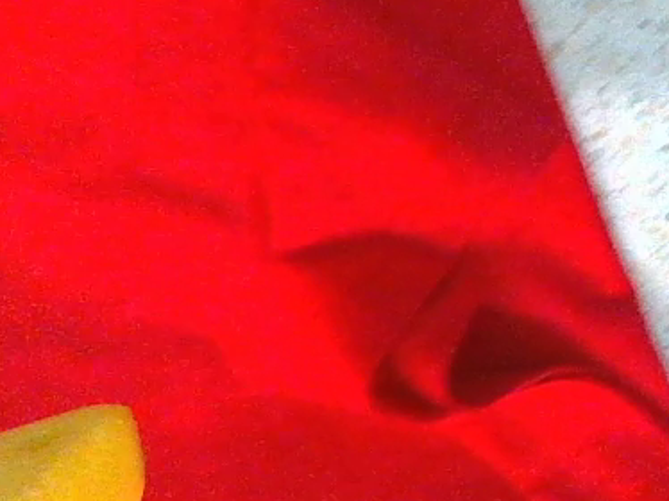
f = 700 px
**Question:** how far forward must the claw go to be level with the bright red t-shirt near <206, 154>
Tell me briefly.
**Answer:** Roughly 9.8 cm ahead of the tips.

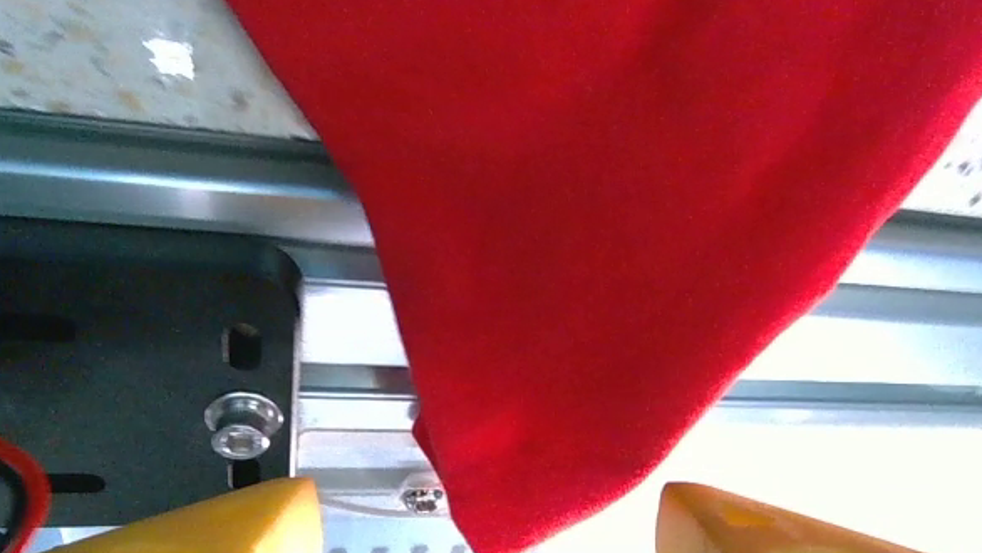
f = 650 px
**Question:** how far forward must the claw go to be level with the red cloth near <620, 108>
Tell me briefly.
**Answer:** Roughly 4.3 cm ahead of the tips.

